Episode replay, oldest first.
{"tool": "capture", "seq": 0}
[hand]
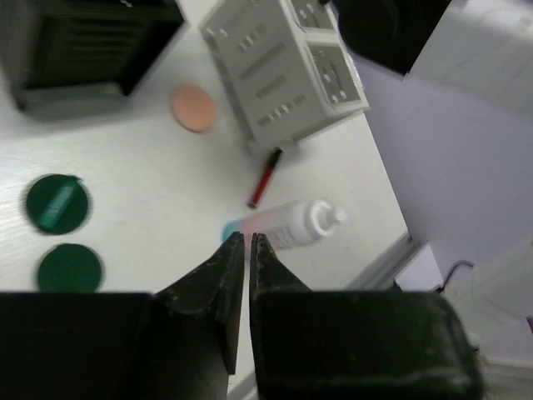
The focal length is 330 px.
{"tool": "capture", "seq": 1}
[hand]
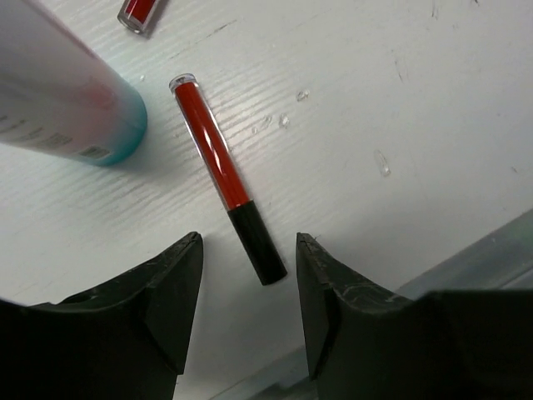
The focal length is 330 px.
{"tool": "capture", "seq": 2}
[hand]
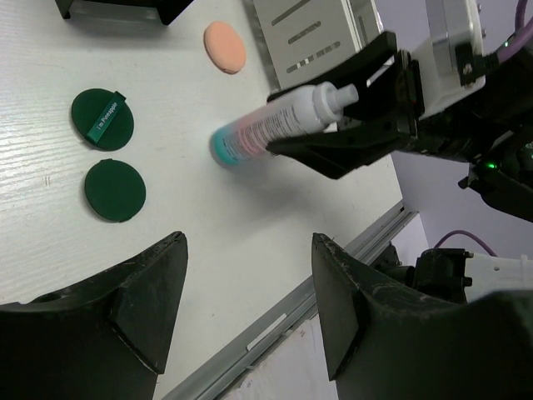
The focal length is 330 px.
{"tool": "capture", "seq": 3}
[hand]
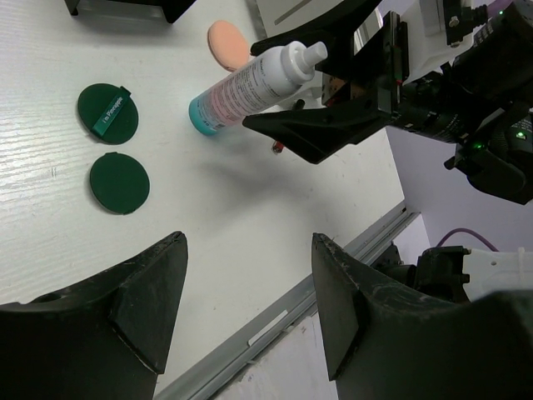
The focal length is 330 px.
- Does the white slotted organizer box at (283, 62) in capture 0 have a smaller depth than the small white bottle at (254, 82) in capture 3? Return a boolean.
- False
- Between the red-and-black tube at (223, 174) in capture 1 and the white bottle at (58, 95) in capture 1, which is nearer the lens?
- The white bottle
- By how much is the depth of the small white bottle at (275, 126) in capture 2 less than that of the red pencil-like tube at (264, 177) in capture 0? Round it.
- 14 cm
